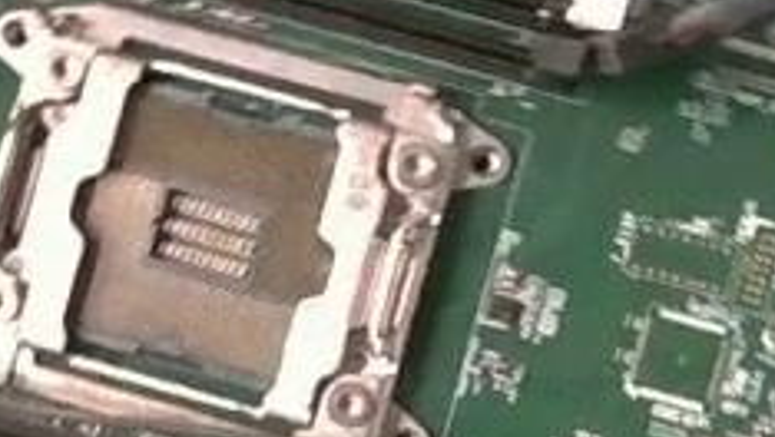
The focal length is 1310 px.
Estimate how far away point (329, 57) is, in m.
0.251
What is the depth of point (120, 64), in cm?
24.7
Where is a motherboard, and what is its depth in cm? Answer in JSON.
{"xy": [81, 312], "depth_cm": 25.0}
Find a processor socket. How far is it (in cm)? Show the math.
Position in the image: (213, 210)
Edge pixels: (160, 430), (263, 46)
Size in the image = sqrt((263 - 160)^2 + (430 - 46)^2) = 398 px
Actual size ≈ 7.6 cm
Distance = focal length * actual size / size in the image = 1310 * 7.6 / 398 = 25.0 cm
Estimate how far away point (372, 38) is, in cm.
24.8
